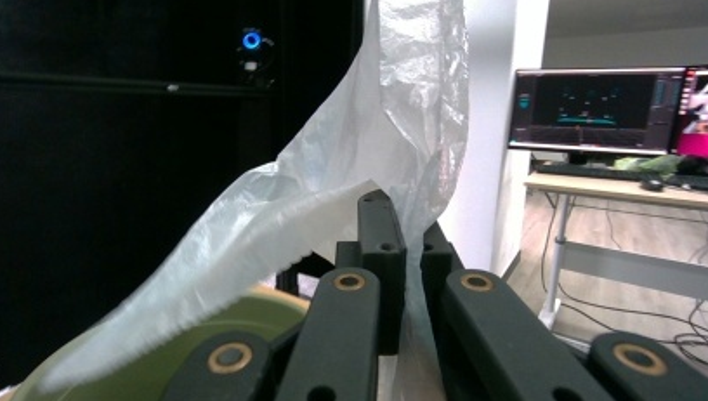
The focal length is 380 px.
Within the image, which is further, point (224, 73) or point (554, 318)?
point (554, 318)

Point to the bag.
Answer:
(354,191)

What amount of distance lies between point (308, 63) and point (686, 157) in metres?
1.573

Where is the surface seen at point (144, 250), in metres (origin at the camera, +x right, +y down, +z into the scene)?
(-0.737, 0.177, 1.331)

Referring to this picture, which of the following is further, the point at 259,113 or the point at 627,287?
the point at 627,287

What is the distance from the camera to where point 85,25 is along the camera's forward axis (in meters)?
1.090

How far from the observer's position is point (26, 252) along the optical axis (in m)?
1.061

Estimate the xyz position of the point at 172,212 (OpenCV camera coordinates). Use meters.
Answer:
(-0.677, 0.045, 1.410)

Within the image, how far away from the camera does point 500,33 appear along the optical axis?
159.8 centimetres

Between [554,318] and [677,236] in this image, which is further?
[677,236]

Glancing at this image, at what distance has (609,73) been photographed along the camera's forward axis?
1.552 metres

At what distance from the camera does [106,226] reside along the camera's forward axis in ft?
4.001

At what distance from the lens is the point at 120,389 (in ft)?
1.082

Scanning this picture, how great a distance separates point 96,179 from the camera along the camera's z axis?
3.860 feet

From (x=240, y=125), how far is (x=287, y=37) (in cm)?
41.5

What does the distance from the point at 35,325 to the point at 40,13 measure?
87.4cm

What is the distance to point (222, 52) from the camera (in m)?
1.451

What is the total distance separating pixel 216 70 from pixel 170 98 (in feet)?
0.703
